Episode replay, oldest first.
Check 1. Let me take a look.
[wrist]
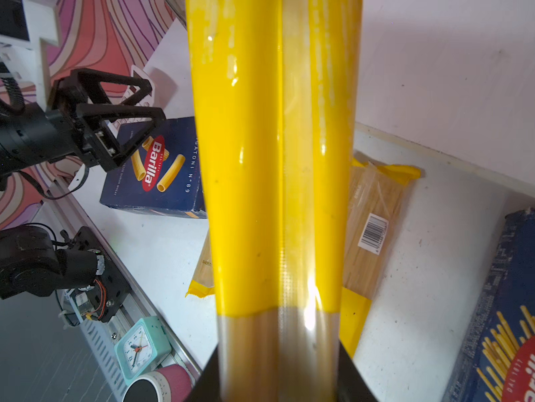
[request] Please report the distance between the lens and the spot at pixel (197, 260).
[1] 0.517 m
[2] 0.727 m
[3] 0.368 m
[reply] [3] 0.368 m
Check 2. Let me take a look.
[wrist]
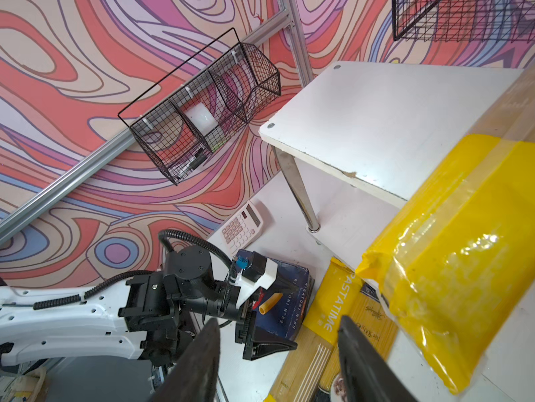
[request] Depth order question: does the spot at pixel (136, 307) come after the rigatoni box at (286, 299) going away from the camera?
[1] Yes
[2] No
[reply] [2] No
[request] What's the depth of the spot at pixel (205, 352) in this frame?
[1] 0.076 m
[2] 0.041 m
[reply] [1] 0.076 m
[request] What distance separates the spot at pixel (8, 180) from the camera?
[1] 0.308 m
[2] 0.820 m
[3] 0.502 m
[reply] [3] 0.502 m
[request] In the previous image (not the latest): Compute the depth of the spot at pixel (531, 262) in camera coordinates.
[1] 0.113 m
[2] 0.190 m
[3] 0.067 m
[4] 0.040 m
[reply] [2] 0.190 m
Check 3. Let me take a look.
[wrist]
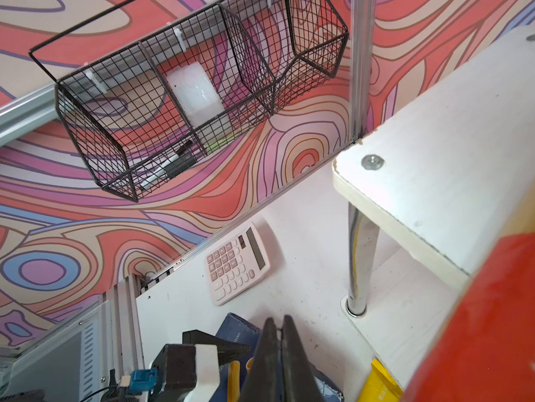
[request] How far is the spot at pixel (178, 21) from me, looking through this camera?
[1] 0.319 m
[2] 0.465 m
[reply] [1] 0.319 m
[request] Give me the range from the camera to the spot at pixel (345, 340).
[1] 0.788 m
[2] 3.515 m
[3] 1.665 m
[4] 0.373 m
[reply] [4] 0.373 m
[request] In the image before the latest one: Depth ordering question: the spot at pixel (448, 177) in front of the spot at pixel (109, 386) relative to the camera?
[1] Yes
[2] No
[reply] [1] Yes
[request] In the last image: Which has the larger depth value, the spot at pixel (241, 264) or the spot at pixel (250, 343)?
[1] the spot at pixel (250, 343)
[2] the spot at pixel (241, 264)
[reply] [2] the spot at pixel (241, 264)
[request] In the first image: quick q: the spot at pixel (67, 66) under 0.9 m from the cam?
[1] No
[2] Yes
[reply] [2] Yes
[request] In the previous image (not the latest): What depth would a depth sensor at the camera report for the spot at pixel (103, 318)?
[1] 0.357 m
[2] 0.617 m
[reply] [1] 0.357 m
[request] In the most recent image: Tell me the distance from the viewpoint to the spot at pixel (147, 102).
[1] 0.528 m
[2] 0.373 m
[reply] [2] 0.373 m
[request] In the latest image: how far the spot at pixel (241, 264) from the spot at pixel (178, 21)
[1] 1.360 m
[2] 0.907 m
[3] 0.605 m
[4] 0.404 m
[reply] [4] 0.404 m
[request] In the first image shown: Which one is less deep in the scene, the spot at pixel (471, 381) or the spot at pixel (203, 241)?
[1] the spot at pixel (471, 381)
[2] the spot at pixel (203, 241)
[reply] [1] the spot at pixel (471, 381)
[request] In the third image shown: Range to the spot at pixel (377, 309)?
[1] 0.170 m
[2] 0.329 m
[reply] [2] 0.329 m
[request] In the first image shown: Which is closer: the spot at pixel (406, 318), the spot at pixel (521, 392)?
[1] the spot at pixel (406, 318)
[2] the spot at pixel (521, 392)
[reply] [2] the spot at pixel (521, 392)
